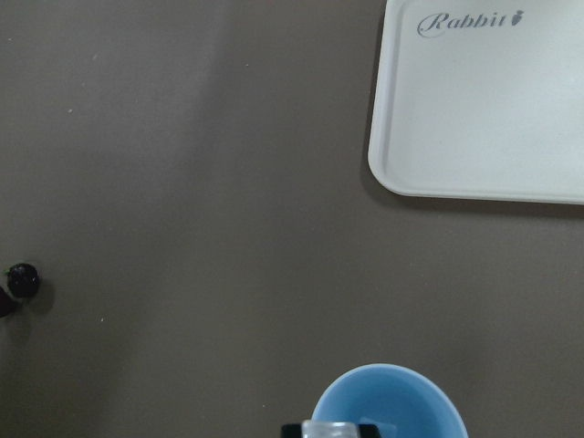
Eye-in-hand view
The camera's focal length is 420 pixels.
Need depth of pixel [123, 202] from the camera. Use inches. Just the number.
15.3
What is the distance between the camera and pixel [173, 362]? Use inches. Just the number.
12.8
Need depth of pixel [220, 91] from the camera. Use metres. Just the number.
0.411
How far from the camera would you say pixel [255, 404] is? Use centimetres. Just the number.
30.0
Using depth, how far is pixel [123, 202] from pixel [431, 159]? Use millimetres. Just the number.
273
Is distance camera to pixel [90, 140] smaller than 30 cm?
No
